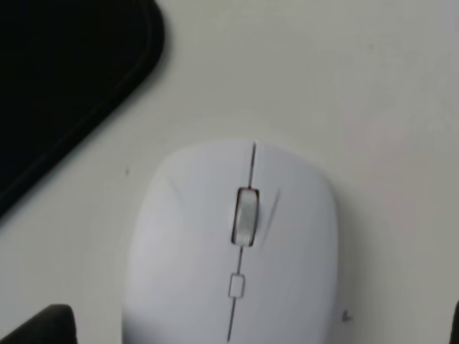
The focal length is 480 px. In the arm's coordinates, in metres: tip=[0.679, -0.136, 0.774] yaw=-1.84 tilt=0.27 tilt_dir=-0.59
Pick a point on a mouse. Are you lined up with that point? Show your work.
Mouse: pixel (231, 295)
Spot straight below the gripper: (251, 273)
Gap right in the picture ≈ -0.006 m
Gap up in the picture ≈ -0.006 m
Picture right, in the arm's axes = (cos(yaw), sin(yaw)) = (cos(-1.84), sin(-1.84)) = (-0.266, -0.964)
Picture up, in the arm's axes = (-sin(yaw), cos(yaw)) = (0.964, -0.266)
Move = gap right × picture right + gap up × picture up = -0.006 × (-0.266, -0.964) + (-0.006) × (0.964, -0.266) = (-0.004, 0.007) m
Goal = tip + move = (0.679, -0.136) + (-0.004, 0.007) = (0.675, -0.129) m
Distance to move = √((-0.004)² + 0.007²) = 0.008 m
Lined up (within 0.02 m)? 0.008 < 0.02, so yes
